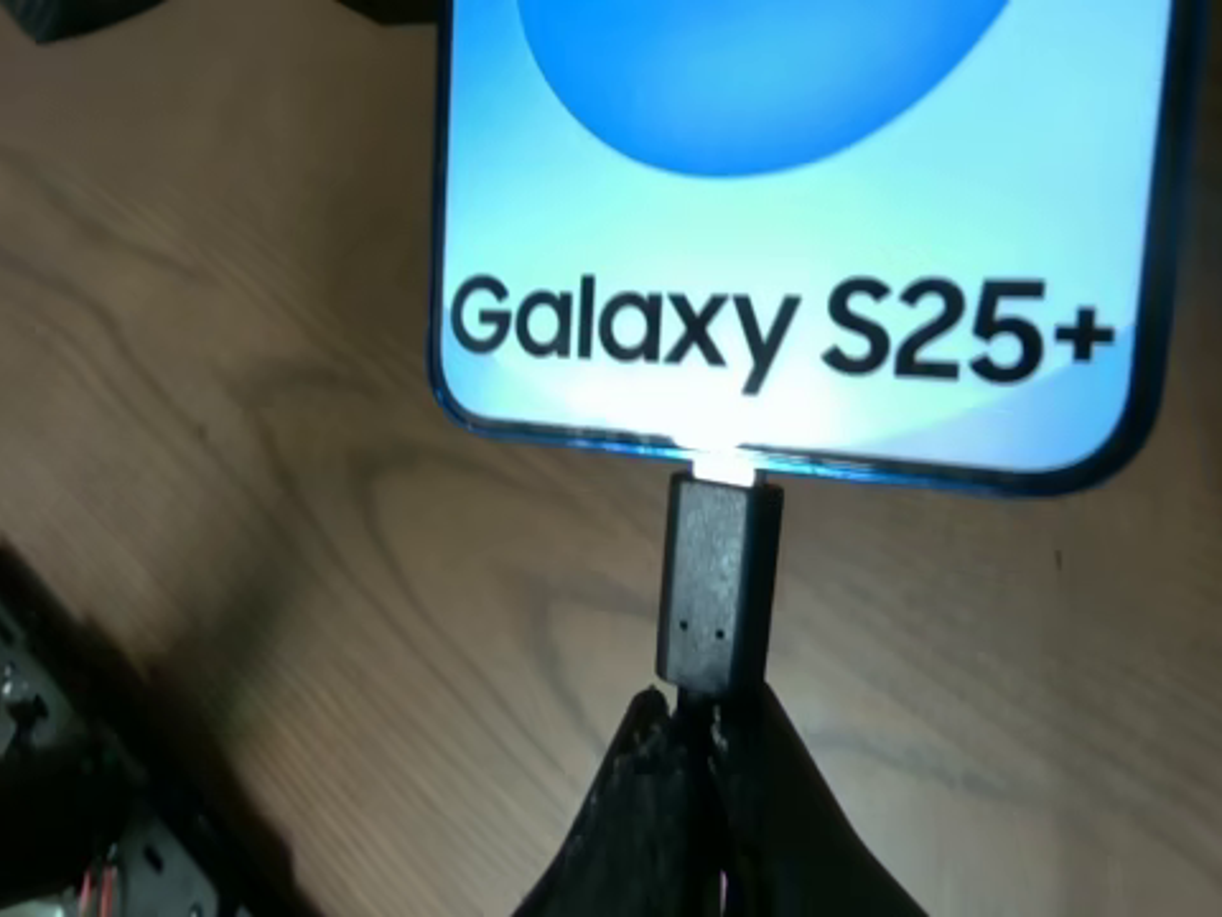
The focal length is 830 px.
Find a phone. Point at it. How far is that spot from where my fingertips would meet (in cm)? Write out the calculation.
Where the fingertips would meet: pixel (678, 758), depth ≈ 9.5 cm
Phone: pixel (808, 230), depth ≈ 7.8 cm
Forward = object depth - fingertip depth = 7.8 - 9.5 = -1.7 cm
Right of the fingertips ≈ 1.2 cm
Down from the fingertips ≈ -5.6 cm
Straight-line distance = sqrt(forward^2 + right^2 + down^2) = sqrt((-1.7)^2 + 1.2^2 + (-5.6)^2) = 6.0 cm
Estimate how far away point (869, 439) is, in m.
0.077
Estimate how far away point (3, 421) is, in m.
0.510
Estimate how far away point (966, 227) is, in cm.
7.2
